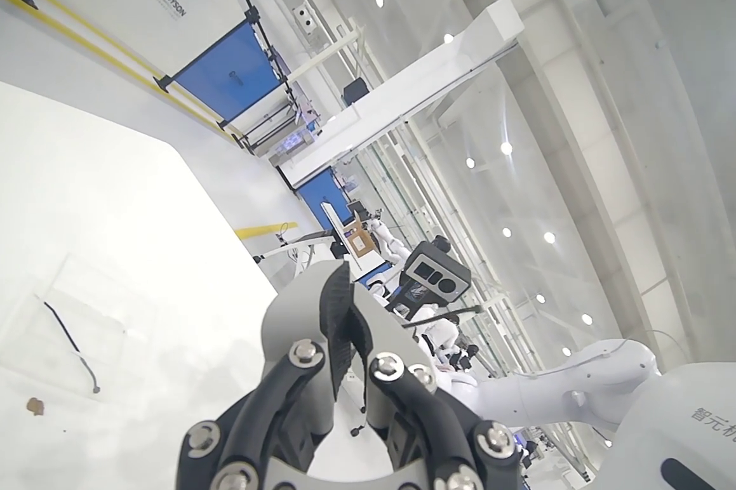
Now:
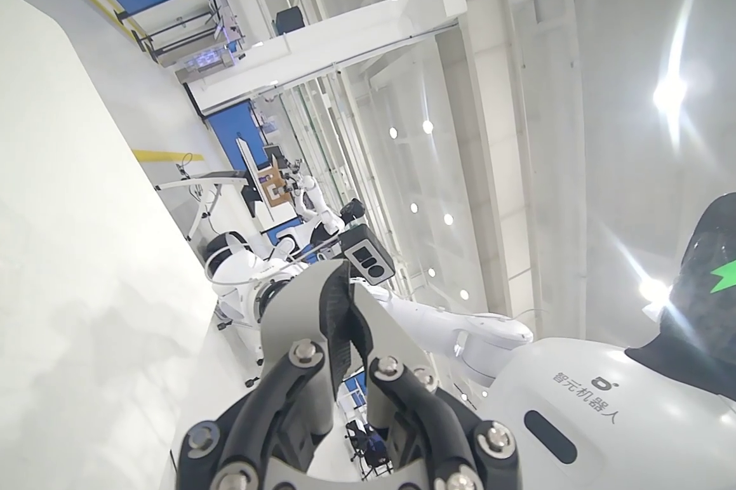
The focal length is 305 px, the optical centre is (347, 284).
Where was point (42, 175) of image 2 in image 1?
[166, 264]
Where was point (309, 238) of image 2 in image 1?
[398, 281]
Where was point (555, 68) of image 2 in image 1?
[637, 56]
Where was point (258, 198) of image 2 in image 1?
[345, 251]
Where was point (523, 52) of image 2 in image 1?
[596, 49]
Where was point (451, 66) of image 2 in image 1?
[520, 85]
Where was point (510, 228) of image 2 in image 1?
[631, 236]
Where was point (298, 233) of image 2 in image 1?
[386, 277]
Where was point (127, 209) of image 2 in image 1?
[231, 280]
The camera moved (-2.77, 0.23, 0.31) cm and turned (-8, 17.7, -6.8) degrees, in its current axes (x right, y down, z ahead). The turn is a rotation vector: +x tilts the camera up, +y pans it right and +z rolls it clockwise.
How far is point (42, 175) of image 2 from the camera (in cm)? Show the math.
Match in image 1: (166, 264)
Lens distortion: too large to triangulate
Depth by eye ≈ 32.5 cm
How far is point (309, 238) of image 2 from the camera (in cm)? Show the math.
Match in image 1: (398, 281)
Lens distortion: small
Corrected for the turn = (398, 281) rotated by (8, -17.7, 6.8) degrees = (306, 238)
Disparity in x = 306 − 309 = -3 px, too small to triangulate
Depth by eye ≈ 293.5 cm
